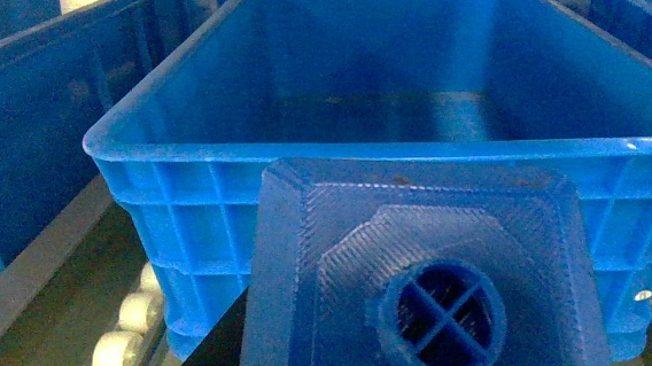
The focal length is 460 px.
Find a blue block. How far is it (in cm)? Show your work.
Pixel: (424, 298)
Endpoints: (249, 296), (596, 296)
Size in pixels = 596 - 249 = 347 px
True size ≈ 4.7 cm
Distance = focal length * true size / size in pixels = 460 * 4.7 / 347 = 6.2 cm
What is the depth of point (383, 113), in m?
0.59
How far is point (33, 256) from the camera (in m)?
0.36
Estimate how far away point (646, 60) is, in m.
0.29
